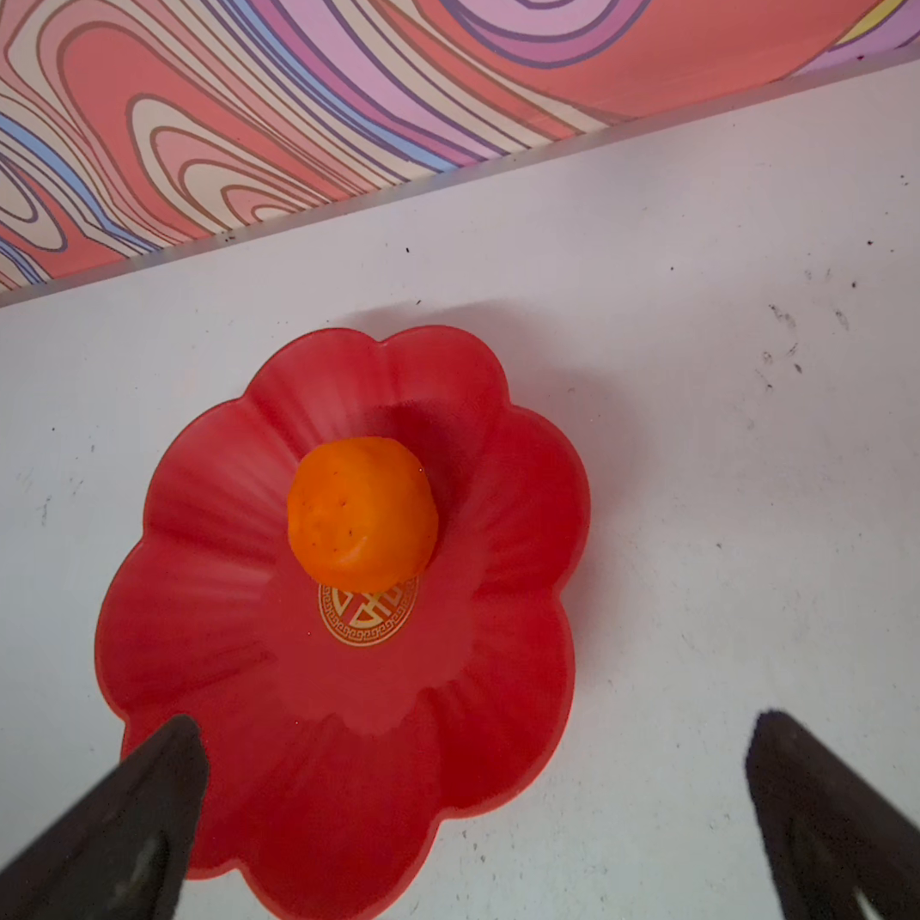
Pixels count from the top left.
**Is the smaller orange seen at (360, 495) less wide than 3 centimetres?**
No.

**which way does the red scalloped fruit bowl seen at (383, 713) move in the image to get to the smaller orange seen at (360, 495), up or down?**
Up.

